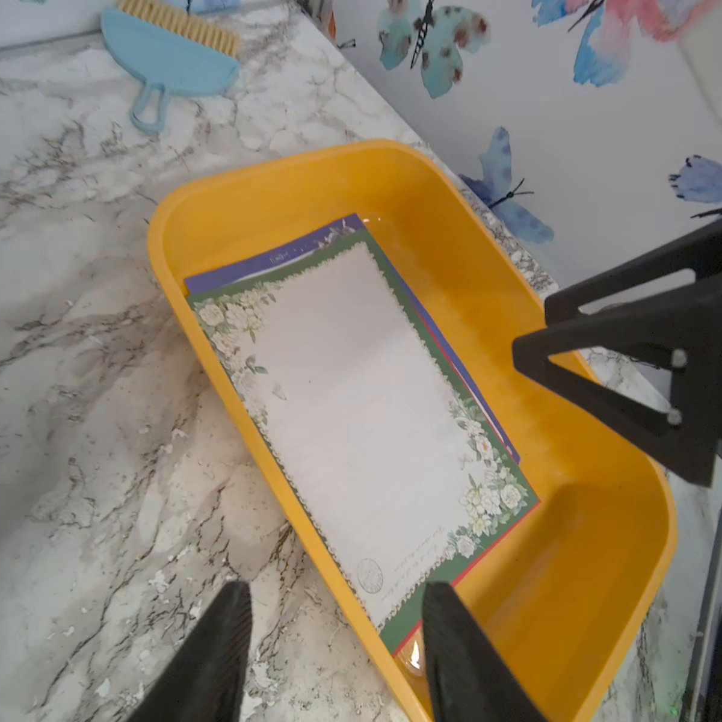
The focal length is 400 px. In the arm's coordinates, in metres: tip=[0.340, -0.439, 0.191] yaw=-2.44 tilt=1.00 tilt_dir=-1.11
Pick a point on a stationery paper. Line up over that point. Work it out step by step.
Stationery paper: at (394, 455)
Spot straight below the gripper: (234, 597)
Gap right in the image ≈ 0.106 m
Gap up in the image ≈ 0.085 m
Image right, in the arm's axes = (cos(yaw), sin(yaw)) = (cos(-2.44), sin(-2.44)) = (-0.764, -0.645)
Image up, in the arm's axes = (-sin(yaw), cos(yaw)) = (0.645, -0.764)
Move = gap right × image right + gap up × image up = 0.106 × (-0.764, -0.645) + 0.085 × (0.645, -0.764) = (-0.026, -0.133) m
Target = tip + move = (0.340, -0.439) + (-0.026, -0.133) = (0.314, -0.572) m
Length of the move = √((-0.026)² + (-0.133)²) = 0.136 m
Lined up already (within 0.02 m)? 0.136 ≥ 0.02, so no
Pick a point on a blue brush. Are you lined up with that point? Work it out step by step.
Blue brush: at (177, 51)
Spot straight below the gripper: (234, 597)
Gap right in the image ≈ -0.099 m
Gap up in the image ≈ 0.414 m
Image right, in the arm's axes = (cos(yaw), sin(yaw)) = (cos(-2.44), sin(-2.44)) = (-0.764, -0.645)
Image up, in the arm's axes = (-sin(yaw), cos(yaw)) = (0.645, -0.764)
Move = gap right × image right + gap up × image up = -0.099 × (-0.764, -0.645) + 0.414 × (0.645, -0.764) = (0.343, -0.252) m
Target = tip + move = (0.340, -0.439) + (0.343, -0.252) = (0.683, -0.691) m
Length of the move = √(0.343² + (-0.252)²) = 0.426 m
Lined up (within 0.02 m)? 0.426 ≥ 0.02, so no
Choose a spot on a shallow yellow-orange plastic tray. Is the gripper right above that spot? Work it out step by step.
Shallow yellow-orange plastic tray: at (558, 592)
Spot straight below the gripper: (234, 597)
Gap right in the image ≈ 0.216 m
Gap up in the image ≈ 0.001 m
Image right, in the arm's axes = (cos(yaw), sin(yaw)) = (cos(-2.44), sin(-2.44)) = (-0.764, -0.645)
Image up, in the arm's axes = (-sin(yaw), cos(yaw)) = (0.645, -0.764)
Move = gap right × image right + gap up × image up = 0.216 × (-0.764, -0.645) + 0.001 × (0.645, -0.764) = (-0.164, -0.140) m
Target = tip + move = (0.340, -0.439) + (-0.164, -0.140) = (0.176, -0.579) m
Length of the move = √((-0.164)² + (-0.140)²) = 0.216 m
Lined up (within 0.02 m)? 0.216 ≥ 0.02, so no
